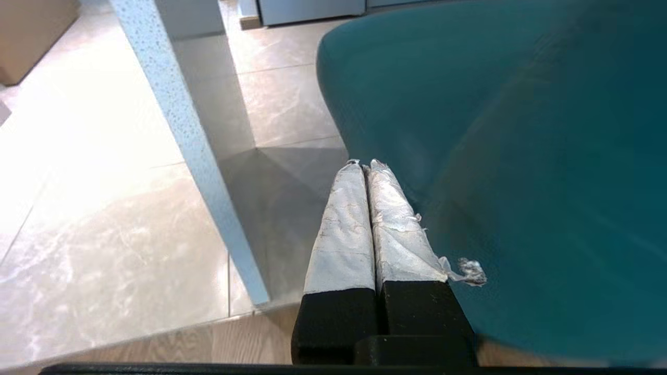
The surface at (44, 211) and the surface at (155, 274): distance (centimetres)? It's about 51.6 cm.
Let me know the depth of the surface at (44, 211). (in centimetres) That's 108.9 cm.
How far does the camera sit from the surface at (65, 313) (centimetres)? Somewhere near 84.3 cm.
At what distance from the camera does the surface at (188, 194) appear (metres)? I'd say 1.129 m.
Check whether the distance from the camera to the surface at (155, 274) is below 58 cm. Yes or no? no
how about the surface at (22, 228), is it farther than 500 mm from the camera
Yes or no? yes
